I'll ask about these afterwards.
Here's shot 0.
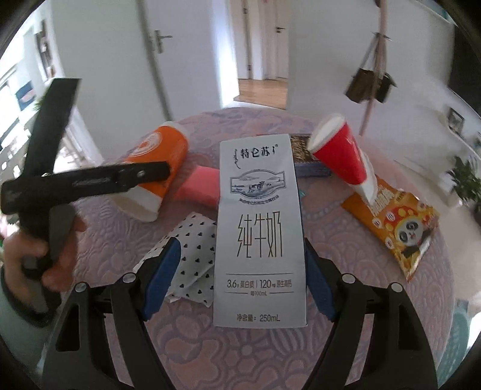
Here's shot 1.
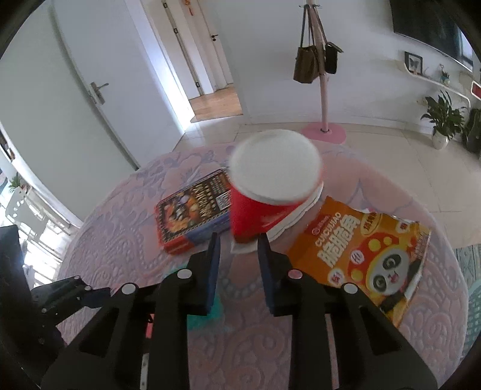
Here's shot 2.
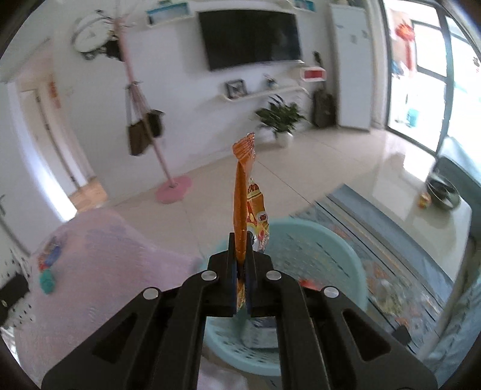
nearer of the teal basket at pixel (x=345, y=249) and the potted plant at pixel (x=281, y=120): teal basket
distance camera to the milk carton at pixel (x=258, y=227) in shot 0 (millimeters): 109
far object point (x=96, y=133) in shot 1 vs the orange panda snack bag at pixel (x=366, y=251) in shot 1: point (x=96, y=133) in shot 1
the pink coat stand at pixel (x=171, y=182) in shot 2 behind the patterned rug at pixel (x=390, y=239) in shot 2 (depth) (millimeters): 1099
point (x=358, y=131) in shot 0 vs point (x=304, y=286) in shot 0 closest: point (x=304, y=286) in shot 0
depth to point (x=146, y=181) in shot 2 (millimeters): 1673
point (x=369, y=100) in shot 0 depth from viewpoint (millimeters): 915
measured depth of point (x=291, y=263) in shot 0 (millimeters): 96
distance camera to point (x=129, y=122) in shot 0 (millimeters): 1131
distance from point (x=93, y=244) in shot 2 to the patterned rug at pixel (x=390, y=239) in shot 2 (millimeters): 833
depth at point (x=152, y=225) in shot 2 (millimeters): 1323
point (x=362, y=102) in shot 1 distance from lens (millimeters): 1142
